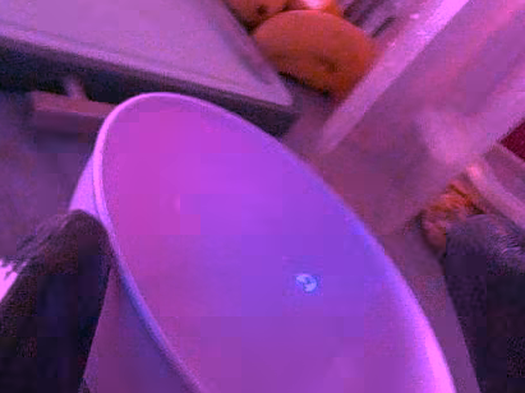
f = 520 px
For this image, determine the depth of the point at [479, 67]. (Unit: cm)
roughly 27.6 centimetres
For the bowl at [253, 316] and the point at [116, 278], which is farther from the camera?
the bowl at [253, 316]
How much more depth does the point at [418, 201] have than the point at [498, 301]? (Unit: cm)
roughly 23.5 centimetres
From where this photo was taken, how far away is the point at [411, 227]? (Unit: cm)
roughly 39.8 centimetres
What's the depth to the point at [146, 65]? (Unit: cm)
roughly 28.2 centimetres
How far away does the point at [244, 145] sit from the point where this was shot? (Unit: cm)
roughly 20.3 centimetres
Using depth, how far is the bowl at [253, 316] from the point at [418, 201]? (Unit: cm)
roughly 15.8 centimetres
